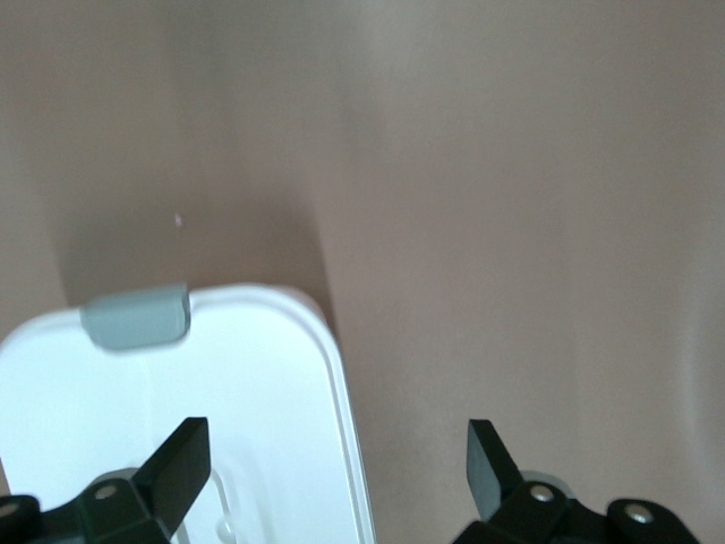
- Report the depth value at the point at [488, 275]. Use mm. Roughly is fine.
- It's about 422 millimetres away.
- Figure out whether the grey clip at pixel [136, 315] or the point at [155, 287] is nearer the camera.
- The grey clip at pixel [136, 315] is the nearer one.
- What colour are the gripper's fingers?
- The gripper's fingers are black.
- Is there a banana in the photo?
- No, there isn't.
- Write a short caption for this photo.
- Gripper above a lidded container
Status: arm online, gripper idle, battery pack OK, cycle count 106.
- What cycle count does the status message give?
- 106 cycles
